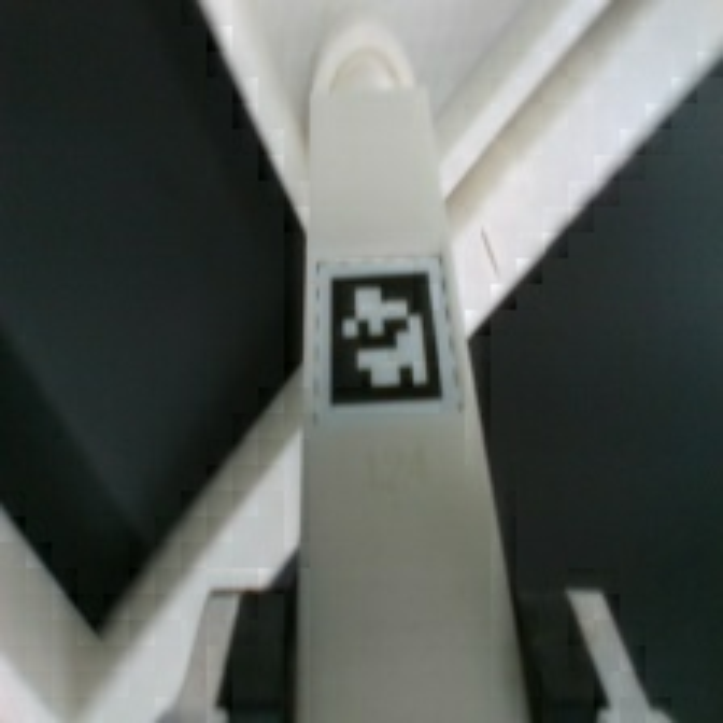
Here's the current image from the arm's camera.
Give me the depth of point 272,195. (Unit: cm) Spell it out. nineteen centimetres
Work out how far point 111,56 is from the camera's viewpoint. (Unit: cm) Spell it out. seventeen centimetres
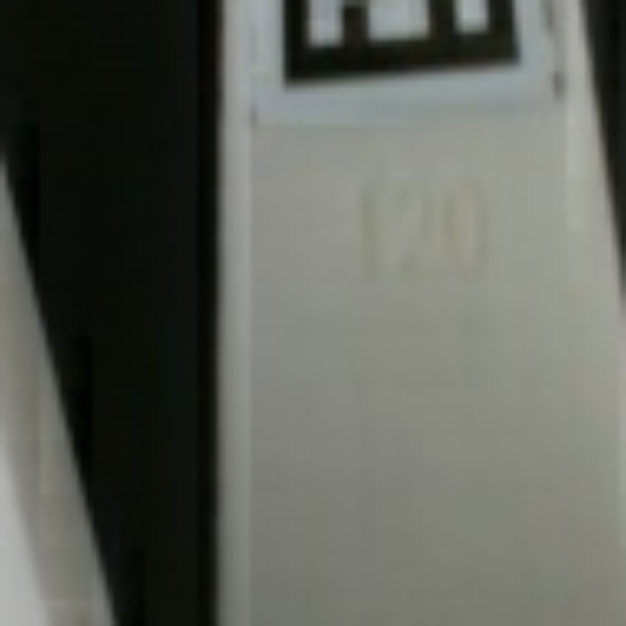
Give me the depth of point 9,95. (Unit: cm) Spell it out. nineteen centimetres
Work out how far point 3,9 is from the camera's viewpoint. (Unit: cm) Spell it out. nineteen centimetres
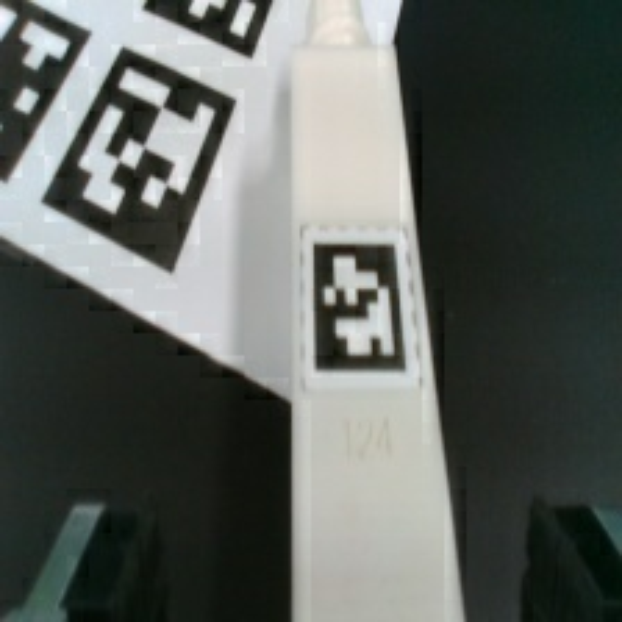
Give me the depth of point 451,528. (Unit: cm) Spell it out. eight centimetres
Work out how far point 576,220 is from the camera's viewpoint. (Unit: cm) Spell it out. fifteen centimetres
